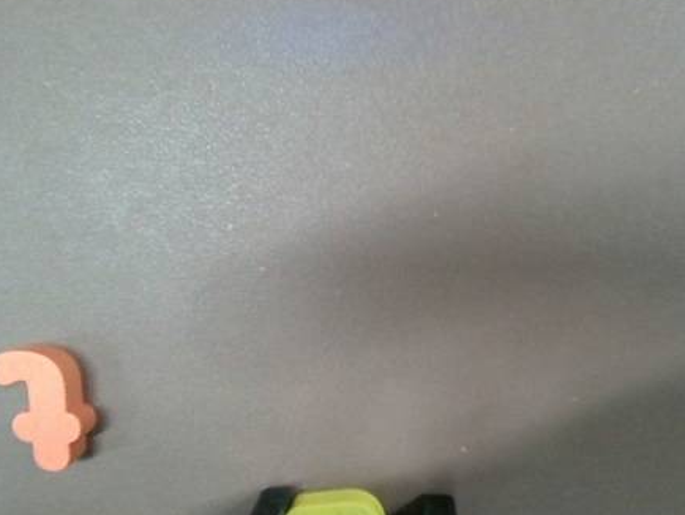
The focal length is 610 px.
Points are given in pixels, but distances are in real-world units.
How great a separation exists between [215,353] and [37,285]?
0.153 feet

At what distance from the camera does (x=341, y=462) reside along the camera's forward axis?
151 mm

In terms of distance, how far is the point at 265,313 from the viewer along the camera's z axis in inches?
5.93

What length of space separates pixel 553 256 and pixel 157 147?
3.83 inches

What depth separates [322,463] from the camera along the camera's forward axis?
15.2 cm

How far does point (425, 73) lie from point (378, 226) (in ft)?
0.120

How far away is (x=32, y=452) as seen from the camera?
0.524 ft

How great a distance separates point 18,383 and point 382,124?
11.1 centimetres

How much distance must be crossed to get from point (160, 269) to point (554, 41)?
10.7cm

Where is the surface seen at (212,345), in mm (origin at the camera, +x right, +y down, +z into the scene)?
(-32, 22, 153)

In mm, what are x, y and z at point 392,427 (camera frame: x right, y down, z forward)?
(12, 42, 149)

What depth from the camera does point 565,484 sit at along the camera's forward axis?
0.145 m

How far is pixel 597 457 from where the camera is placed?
0.144 m

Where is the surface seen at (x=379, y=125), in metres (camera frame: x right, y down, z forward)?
(0.009, -0.030, 0.144)

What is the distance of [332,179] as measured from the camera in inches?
5.77

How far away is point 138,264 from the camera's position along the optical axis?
6.04 inches

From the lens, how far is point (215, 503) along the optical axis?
156 millimetres

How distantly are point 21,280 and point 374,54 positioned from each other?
0.102 metres
